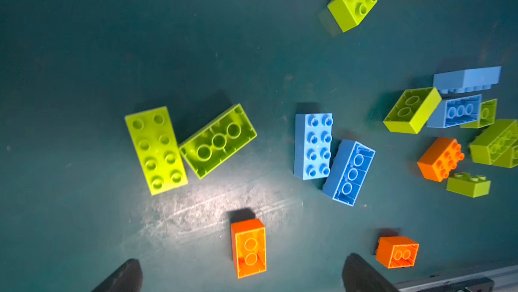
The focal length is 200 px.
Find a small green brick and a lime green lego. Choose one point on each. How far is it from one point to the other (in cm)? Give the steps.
Small green brick: at (466, 185), depth ≈ 28.3 cm
Lime green lego: at (149, 124), depth ≈ 15.8 cm
Offset across the image ≈ 40.0 cm
Depth offset = 28.3 - 15.8 = 12.5 cm
Total distance = √(offset across the image² + depth offset²) = √(40.0² + 12.5²) = 41.9 cm
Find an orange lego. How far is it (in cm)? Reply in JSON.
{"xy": [442, 157], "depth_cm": 26.5}
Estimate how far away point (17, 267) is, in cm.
16.8
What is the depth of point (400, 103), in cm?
24.6
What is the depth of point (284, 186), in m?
0.23
